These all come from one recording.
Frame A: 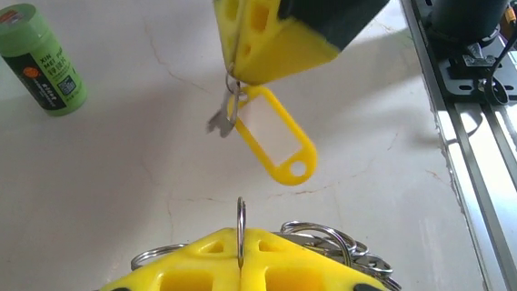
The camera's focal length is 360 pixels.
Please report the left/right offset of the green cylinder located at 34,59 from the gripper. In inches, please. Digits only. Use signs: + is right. -7.5
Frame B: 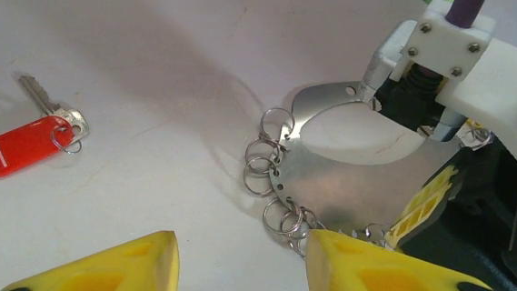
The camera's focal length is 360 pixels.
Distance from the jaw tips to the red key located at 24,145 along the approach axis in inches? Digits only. 3.7
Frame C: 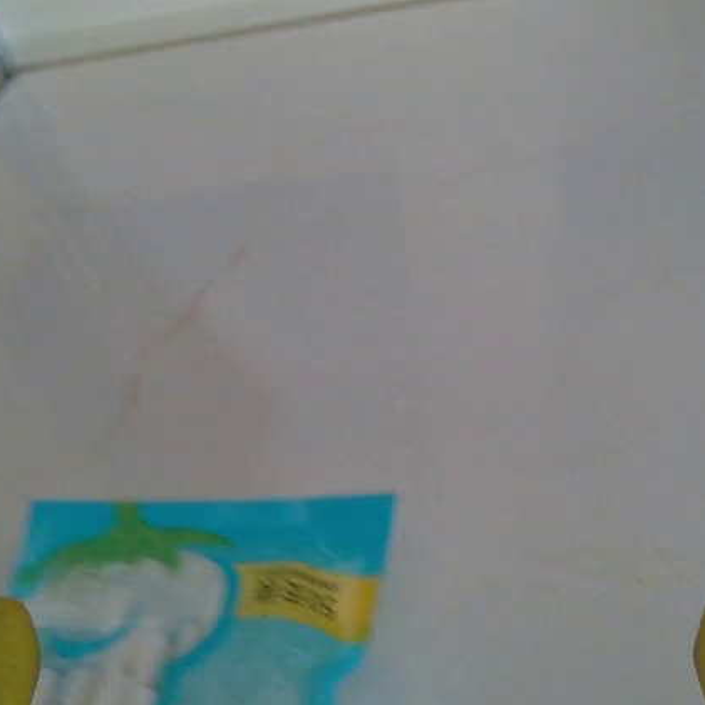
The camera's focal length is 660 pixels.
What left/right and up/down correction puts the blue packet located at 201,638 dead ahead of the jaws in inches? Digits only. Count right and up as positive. -1.2, -1.1
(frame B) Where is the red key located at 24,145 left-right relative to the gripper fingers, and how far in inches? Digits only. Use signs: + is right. -4.5
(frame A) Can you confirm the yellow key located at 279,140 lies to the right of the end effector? Yes
